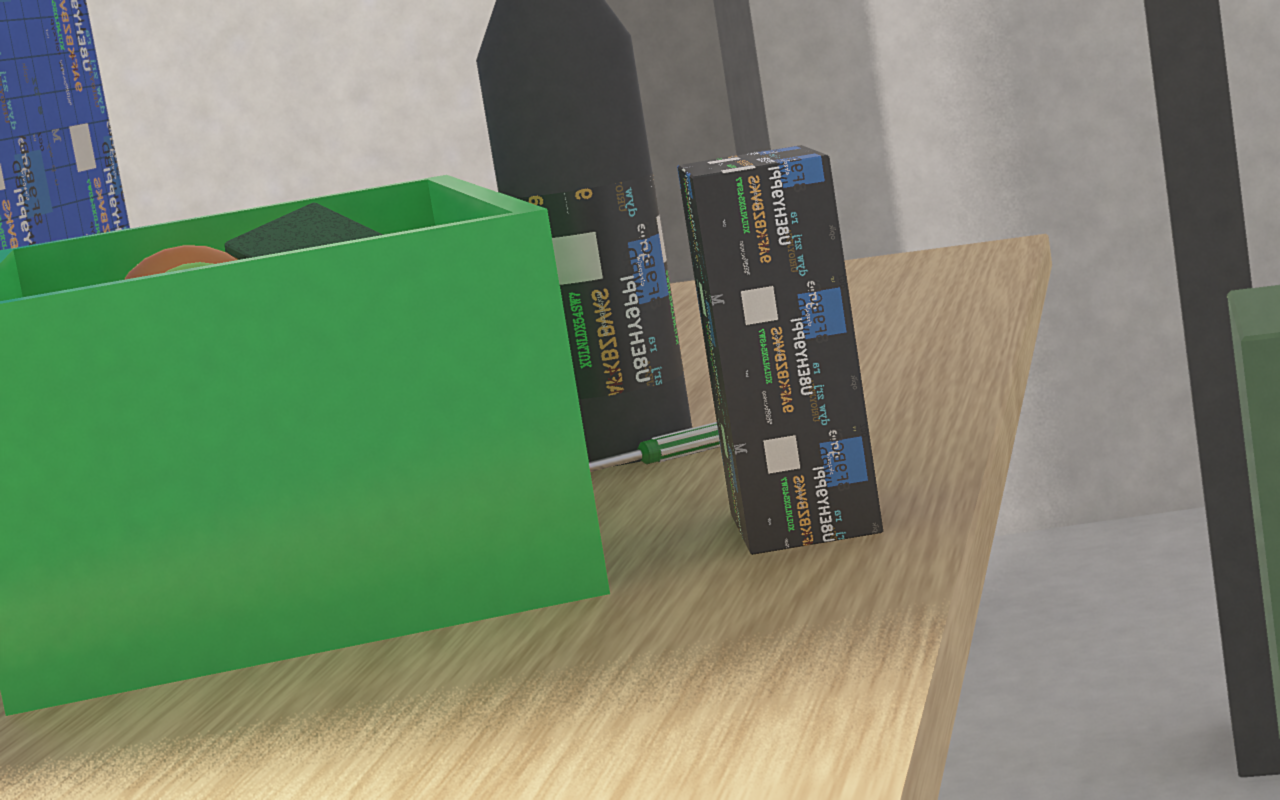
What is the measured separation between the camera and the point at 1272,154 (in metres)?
4.536

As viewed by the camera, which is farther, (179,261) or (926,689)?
(179,261)

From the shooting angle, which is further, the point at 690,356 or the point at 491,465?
the point at 690,356

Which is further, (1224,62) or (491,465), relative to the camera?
(1224,62)

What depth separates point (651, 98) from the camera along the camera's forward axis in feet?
12.709

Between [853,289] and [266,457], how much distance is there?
38.11 inches

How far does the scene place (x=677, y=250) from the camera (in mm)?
3914

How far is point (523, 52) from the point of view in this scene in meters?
1.289

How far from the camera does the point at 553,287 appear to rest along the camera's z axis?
1.013m

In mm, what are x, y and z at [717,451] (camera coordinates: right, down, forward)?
(43, 29, 1319)

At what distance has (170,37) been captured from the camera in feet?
15.149

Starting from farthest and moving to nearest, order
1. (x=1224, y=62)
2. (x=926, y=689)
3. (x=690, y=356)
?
(x=1224, y=62)
(x=690, y=356)
(x=926, y=689)

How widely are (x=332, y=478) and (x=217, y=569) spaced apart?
0.202ft

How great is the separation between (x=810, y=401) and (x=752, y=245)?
7.4cm

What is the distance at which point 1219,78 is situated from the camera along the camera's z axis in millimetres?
3004

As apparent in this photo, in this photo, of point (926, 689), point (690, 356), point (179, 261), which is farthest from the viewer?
point (690, 356)

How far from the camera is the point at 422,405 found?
1009 mm

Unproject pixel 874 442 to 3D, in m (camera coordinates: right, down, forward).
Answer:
(0.126, 0.023, 1.274)

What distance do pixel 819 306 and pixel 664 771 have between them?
1.047 ft

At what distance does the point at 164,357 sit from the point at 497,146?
374mm

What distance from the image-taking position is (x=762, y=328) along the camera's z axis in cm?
104.9

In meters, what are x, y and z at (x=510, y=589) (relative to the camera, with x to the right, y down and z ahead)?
(-0.056, 0.082, 1.026)

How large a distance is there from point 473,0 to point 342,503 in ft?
12.012
